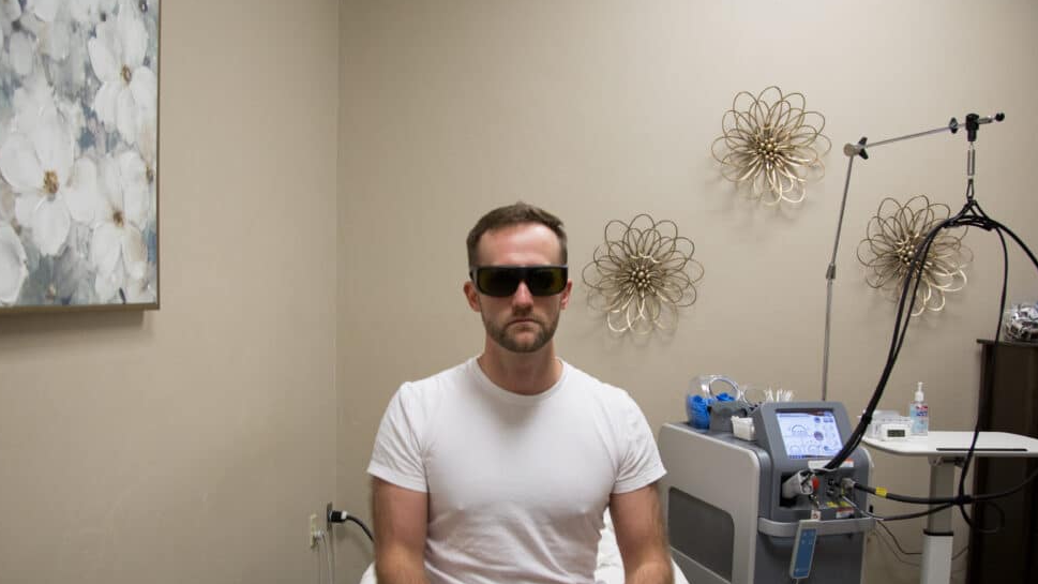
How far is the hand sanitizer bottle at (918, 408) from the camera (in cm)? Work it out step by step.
Edges: (916, 382), (920, 435)
Actual span ≈ 16.4 cm
Span in the image = sqrt((920 - 916)^2 + (435 - 382)^2) = 53 px
Focal length ≈ 770 px
Depth = focal length * actual span / span in the image = 770 * 16.4 / 53 = 238.3 cm
